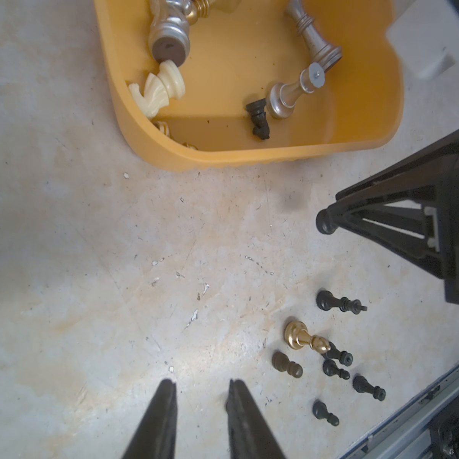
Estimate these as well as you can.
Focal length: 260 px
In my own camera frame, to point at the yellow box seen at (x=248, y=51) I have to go up.
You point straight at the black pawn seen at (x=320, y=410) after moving 5.0in right and 6.6in down.
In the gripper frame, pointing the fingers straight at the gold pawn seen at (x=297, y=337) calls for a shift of 3.8in right and 3.7in down.
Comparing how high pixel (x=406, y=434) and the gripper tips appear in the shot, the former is lower.
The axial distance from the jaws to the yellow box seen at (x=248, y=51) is 8.4in.
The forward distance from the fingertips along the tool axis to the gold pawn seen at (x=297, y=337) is 4.4in.
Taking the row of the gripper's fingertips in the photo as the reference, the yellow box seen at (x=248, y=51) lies above it.
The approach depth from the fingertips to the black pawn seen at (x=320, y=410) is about 3.7in.
